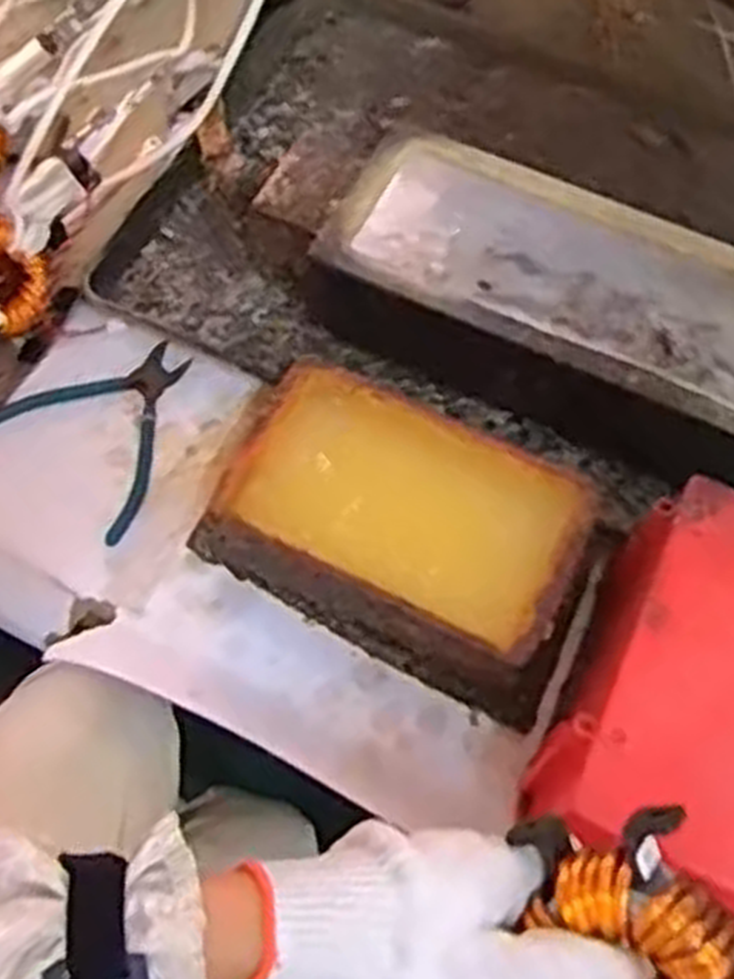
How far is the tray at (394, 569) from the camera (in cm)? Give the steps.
Opposite edges: (230, 458), (575, 613)
True size ~ 23.0 cm
Size in the image = sqrt((575 - 230)**2 + (613 - 458)**2) = 378 px
Focal length ~ 1130 px
Distance from the camera = focal length * true size / size in the image = 1130 * 23.0 / 378 = 68.8 cm
